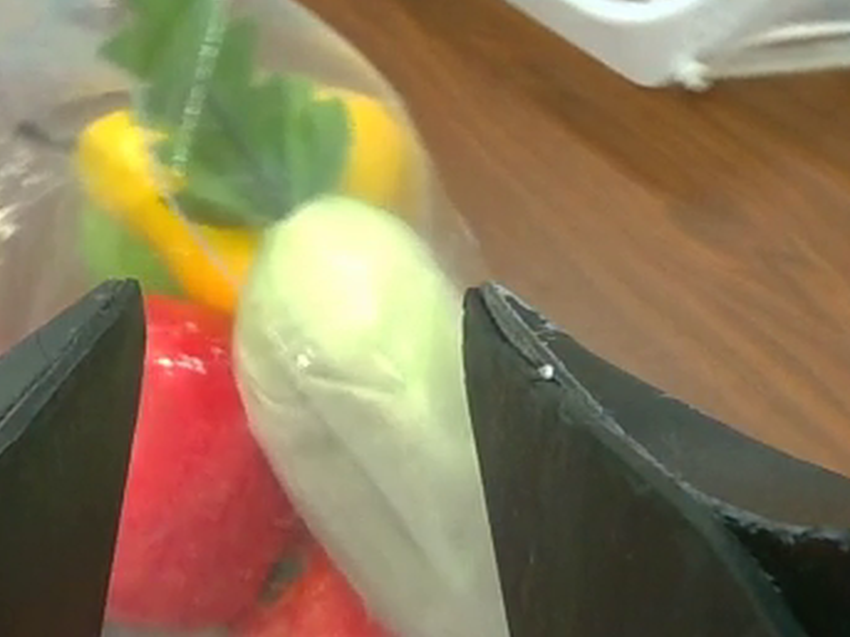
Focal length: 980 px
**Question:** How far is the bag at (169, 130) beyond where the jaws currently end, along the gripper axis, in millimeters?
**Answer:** 38 mm or so.

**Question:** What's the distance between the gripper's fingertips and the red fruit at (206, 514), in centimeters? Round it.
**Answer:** Around 7 cm to the red fruit at (206, 514).

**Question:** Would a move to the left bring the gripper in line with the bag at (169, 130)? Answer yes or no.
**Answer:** yes

